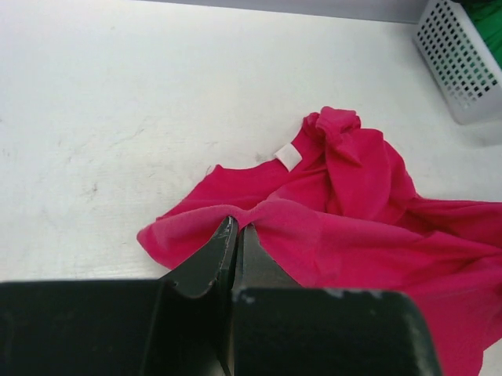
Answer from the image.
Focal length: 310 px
Q: For the part of the cloth near column 353, row 227 to be deleted by the crop, which half of the frame should be trimmed off, right or left?
(A) left
(B) right
A: B
Q: Is a right pan the correct fix for the cloth near column 353, row 227 being off-centre?
(A) yes
(B) no
A: A
